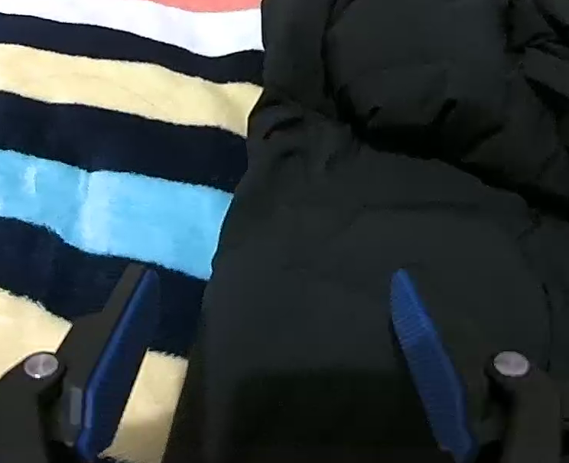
Give me the depth of the spot at pixel (180,30). Report lengths in inches. Roughly is fine. Answer in a sentence. Answer: I'd estimate 12 inches.
Roughly how far is the spot at pixel (316,31) from the spot at pixel (277,200) in the actual scene in inches? Roughly is fine. Tell me briefly. Answer: Looks like 4 inches.
distance the spot at pixel (536,212) and the spot at pixel (277,114)
Report lengths in inches. Roughly is fine. Tell me briefly. Answer: roughly 6 inches
Estimate the true distance between the spot at pixel (458,217) and the spot at pixel (244,357). Report lengths in inches. Roughly is fine. Tell me briefly. Answer: Best guess: 4 inches.
What distance is the spot at pixel (536,212) from the camera at in inches? Roughly is fine. Answer in a sentence. Answer: The camera is 8 inches from the spot at pixel (536,212).
please estimate depth for the spot at pixel (458,217)
Report lengths in inches. Roughly is fine. Answer in a sentence. Answer: The spot at pixel (458,217) sits about 8 inches away.
